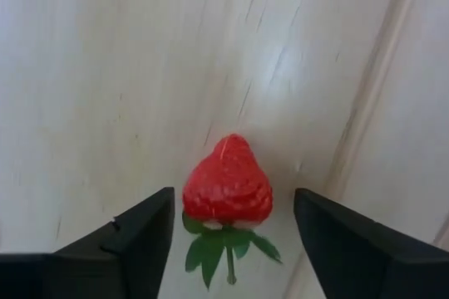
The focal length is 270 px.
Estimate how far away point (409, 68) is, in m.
0.103
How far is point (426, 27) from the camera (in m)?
0.100
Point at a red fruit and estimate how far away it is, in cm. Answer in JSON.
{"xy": [228, 198], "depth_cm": 8.6}
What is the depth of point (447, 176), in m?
0.113
